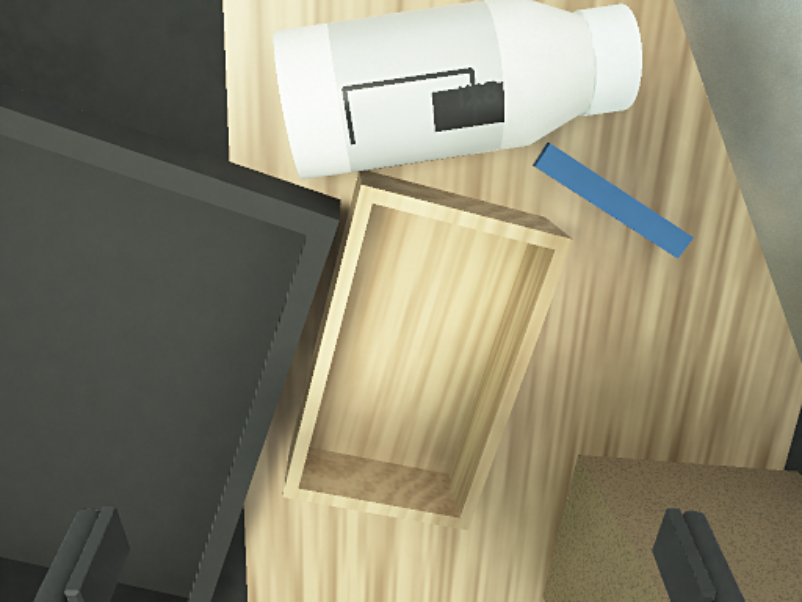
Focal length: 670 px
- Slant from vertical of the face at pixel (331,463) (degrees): 0°
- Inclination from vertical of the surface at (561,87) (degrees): 64°
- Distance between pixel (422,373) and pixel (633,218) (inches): 3.7 in
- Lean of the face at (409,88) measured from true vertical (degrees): 86°
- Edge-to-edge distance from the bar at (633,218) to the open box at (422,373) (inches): 0.5 in
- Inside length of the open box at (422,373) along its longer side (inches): 4.0 in
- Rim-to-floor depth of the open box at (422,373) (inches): 1.1 in
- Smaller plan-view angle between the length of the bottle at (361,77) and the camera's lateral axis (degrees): 8°
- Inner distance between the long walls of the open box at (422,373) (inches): 2.3 in
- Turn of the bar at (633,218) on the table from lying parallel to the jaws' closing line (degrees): 31°
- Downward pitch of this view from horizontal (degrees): 70°
